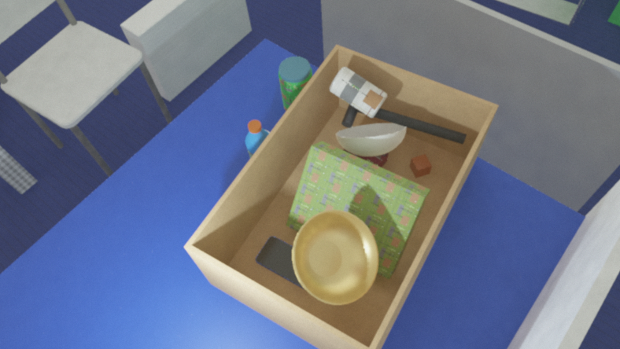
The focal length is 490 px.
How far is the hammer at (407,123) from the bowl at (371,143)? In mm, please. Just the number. 115
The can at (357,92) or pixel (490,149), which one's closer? can at (357,92)
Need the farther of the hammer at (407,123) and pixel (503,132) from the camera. pixel (503,132)
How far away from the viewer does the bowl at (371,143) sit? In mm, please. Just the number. 1114
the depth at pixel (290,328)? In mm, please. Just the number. 1025
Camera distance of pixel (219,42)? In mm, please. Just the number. 2531
